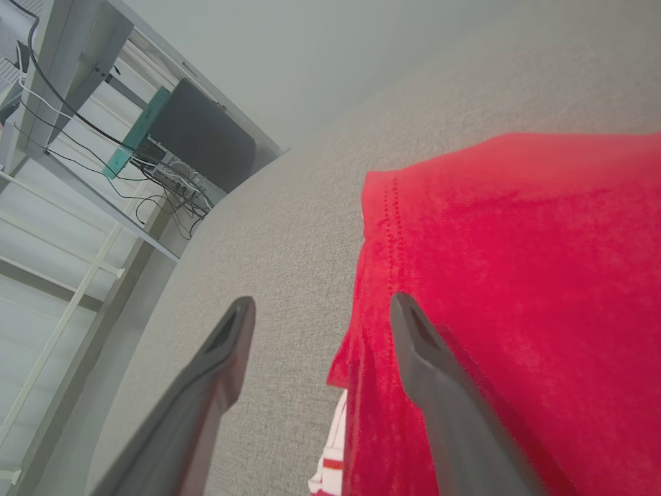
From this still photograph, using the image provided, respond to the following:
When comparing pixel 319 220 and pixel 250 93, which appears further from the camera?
pixel 250 93

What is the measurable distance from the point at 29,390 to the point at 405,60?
84.65 inches

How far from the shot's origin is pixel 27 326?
160.5cm

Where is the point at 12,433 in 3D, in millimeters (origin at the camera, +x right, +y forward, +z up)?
(-1547, 1457, -896)

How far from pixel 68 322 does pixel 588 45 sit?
2.257 meters

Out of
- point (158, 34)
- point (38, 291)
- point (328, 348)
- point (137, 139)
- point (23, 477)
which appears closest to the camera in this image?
point (328, 348)

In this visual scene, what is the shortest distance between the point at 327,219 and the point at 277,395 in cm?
14.4

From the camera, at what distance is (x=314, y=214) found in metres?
0.311

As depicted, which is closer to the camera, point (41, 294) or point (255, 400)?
point (255, 400)

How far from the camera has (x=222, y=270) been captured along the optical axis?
1.343ft

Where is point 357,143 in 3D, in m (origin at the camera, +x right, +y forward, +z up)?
(0.024, 0.329, 0.098)

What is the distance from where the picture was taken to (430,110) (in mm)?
268

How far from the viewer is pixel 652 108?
0.143m

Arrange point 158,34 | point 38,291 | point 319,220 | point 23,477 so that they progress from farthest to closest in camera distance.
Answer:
1. point 38,291
2. point 23,477
3. point 158,34
4. point 319,220

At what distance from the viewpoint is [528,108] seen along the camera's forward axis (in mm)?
194

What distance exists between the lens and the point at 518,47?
23.3cm

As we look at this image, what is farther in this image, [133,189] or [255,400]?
[133,189]

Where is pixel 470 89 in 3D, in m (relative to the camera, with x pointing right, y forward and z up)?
(0.096, 0.244, 0.109)

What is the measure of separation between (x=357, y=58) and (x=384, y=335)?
63.2 centimetres

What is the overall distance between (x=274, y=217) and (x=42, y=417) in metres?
2.025

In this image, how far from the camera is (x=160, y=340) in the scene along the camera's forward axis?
0.435 metres

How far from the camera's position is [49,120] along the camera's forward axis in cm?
99.8

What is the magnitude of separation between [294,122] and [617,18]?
66.6 centimetres
